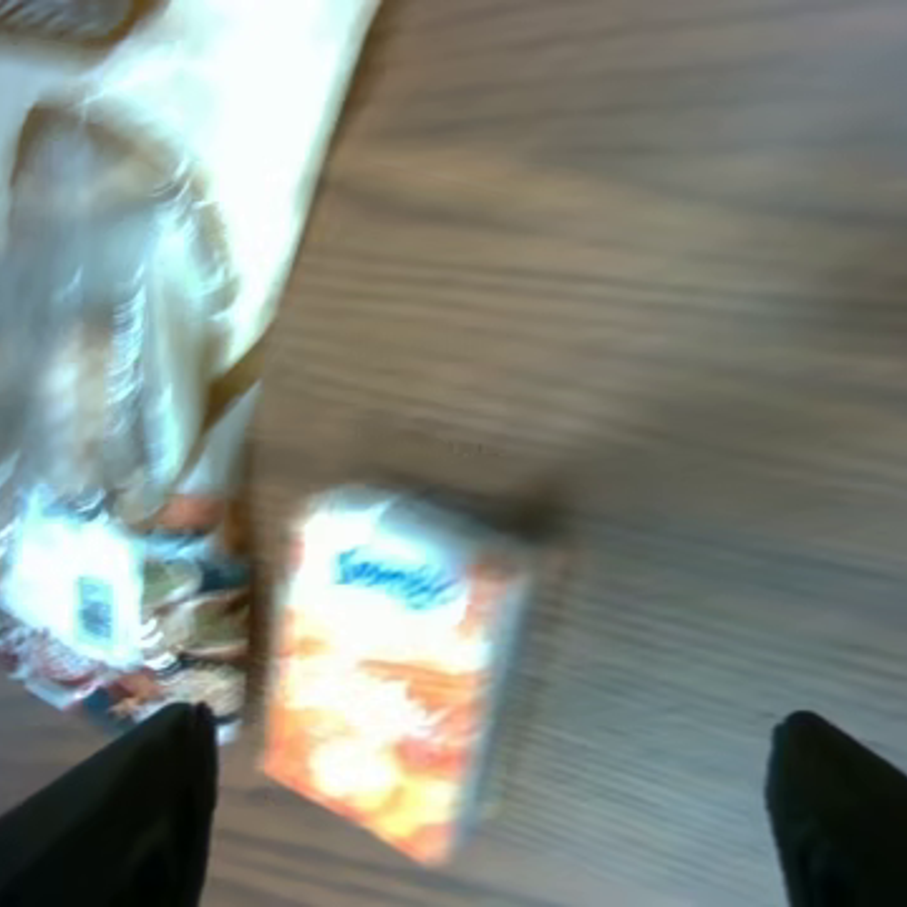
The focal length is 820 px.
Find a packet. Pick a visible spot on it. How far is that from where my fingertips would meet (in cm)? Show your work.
Where the fingertips would meet: pixel (497, 749), depth ≈ 9.5 cm
Packet: pixel (401, 600), depth ≈ 17.0 cm
Ahead = object depth - fingertip depth = 17.0 - 9.5 = 7.5 cm
Right of the fingertips ≈ -2.0 cm
Down from the fingertips ≈ -0.3 cm
Straight-line distance = sqrt(ahead^2 + right^2 + down^2) = sqrt(7.5^2 + (-2.0)^2 + (-0.3)^2) = 7.8 cm
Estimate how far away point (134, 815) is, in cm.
7.5
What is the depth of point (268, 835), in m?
0.24
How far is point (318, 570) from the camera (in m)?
0.18
